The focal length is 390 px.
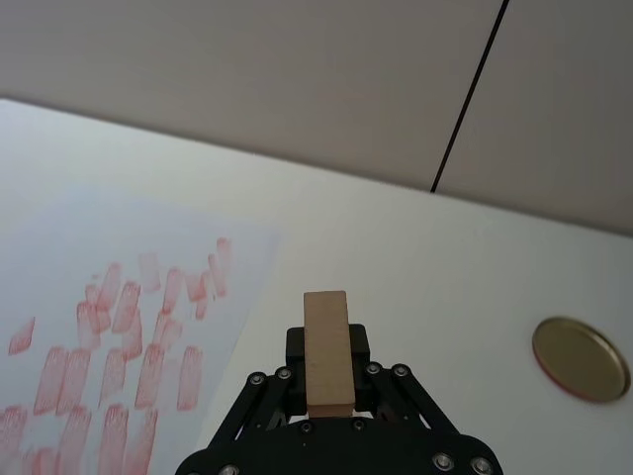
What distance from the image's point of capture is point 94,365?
25.2 centimetres

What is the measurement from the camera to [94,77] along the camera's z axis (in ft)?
1.346

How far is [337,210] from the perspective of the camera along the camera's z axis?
0.364m

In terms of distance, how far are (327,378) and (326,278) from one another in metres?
0.169

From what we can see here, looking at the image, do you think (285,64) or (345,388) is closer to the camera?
(345,388)

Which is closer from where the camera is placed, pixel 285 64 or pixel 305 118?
pixel 285 64

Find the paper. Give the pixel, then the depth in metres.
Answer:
(60, 247), 0.311 metres

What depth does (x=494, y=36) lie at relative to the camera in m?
0.292

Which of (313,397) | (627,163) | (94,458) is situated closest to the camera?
(313,397)

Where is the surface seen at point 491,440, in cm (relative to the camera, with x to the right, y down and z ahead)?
(11.3, 12.9, 24.5)

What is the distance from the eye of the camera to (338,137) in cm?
39.0

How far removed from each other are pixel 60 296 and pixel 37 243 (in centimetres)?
6.0

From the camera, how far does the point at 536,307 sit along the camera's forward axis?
31.4cm

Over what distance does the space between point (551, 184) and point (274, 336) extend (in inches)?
11.68

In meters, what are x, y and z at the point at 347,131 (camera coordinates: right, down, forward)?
(0.034, -0.105, 0.383)

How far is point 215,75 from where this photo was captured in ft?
1.229

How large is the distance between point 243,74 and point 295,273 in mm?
197

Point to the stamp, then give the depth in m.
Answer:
(328, 352), 0.153 m

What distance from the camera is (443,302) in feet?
1.017
